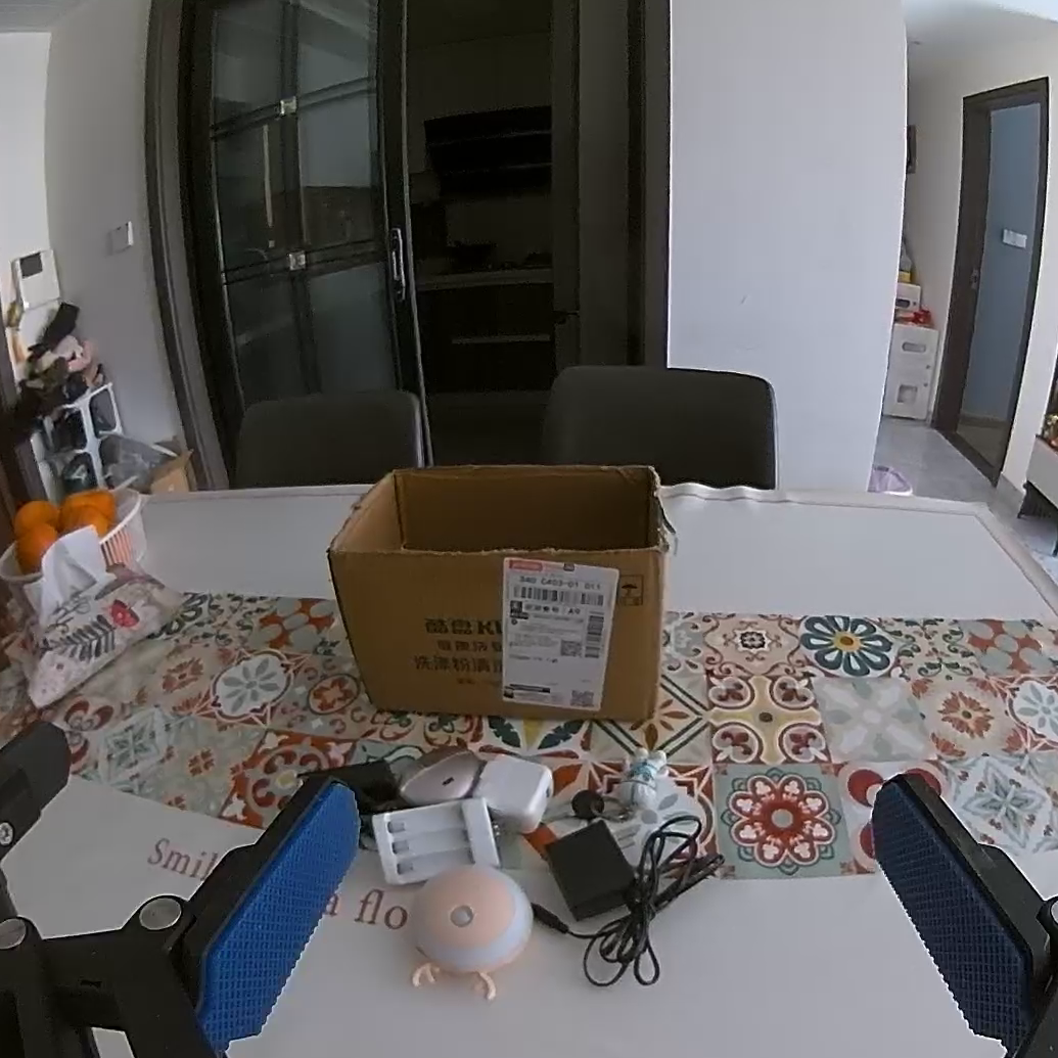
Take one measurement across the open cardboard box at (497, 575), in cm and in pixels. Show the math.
True size ≈ 21.0 cm
Edges: (496, 713), (499, 466)
Size in pixels = √((499 - 496)² + (713 - 466)²) = 247 px
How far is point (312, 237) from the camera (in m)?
1.499
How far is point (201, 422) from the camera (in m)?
1.750
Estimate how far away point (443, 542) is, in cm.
57.0
